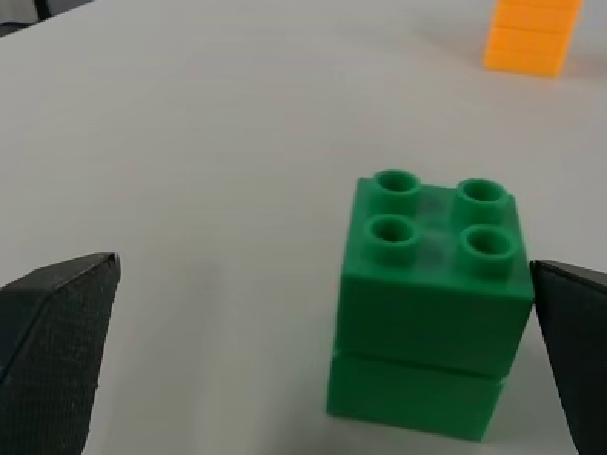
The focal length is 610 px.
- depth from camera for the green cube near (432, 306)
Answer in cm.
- 10 cm
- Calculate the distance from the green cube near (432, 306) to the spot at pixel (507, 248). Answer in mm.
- 16 mm
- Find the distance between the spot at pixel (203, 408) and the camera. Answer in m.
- 0.12 m
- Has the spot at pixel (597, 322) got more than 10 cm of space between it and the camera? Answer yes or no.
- no
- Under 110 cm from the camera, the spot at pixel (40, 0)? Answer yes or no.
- yes
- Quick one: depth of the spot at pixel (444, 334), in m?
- 0.10 m
